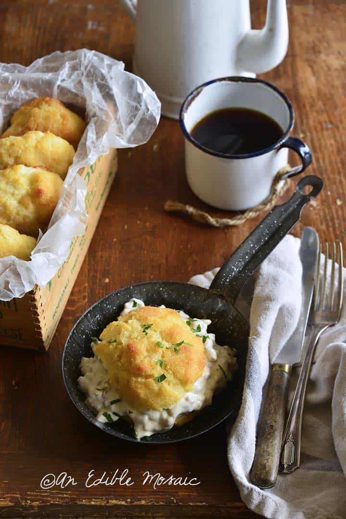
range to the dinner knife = 72.1 cm
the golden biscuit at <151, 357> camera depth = 68.7 cm
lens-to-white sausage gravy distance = 68.1 cm
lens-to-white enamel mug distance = 80.9 cm
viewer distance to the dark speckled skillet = 75.4 cm
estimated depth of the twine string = 84.2 cm
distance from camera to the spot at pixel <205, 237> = 84.1 cm
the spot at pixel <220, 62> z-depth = 88.0 cm
